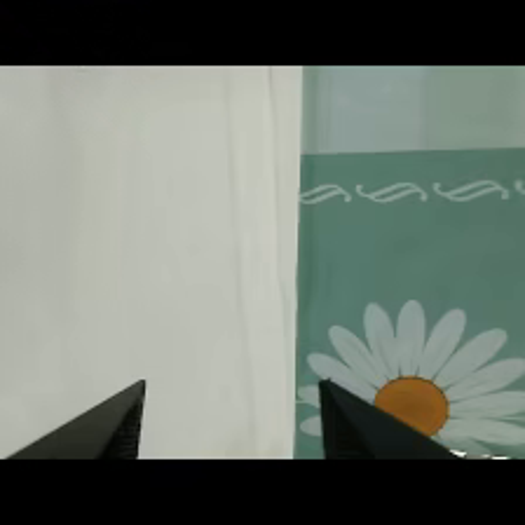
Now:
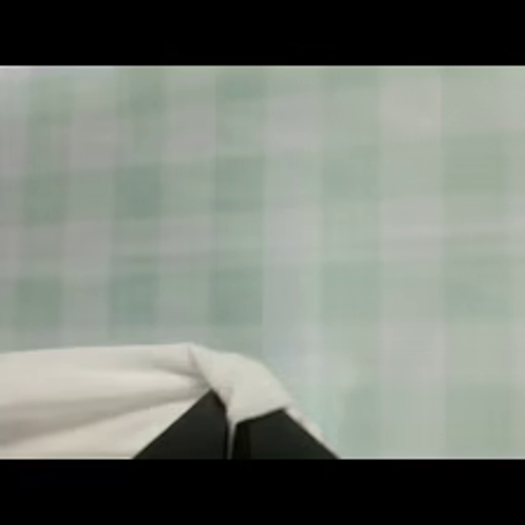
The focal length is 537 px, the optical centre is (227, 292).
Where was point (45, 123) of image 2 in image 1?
out of view
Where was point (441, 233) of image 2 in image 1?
out of view
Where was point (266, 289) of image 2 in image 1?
out of view
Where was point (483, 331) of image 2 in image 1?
out of view
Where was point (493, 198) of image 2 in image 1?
out of view
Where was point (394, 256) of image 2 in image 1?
out of view
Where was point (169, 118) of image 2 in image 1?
out of view
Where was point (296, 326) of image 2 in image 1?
out of view
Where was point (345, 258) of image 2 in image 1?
out of view
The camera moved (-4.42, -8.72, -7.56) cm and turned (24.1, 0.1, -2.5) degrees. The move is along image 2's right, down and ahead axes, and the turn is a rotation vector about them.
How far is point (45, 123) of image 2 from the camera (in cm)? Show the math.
Same point in image 1: out of view, so can't triangulate
Depth by eye ~ 42.1 cm
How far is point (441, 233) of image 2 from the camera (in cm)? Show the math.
Same point in image 1: out of view, so can't triangulate
Depth by eye ~ 34.5 cm
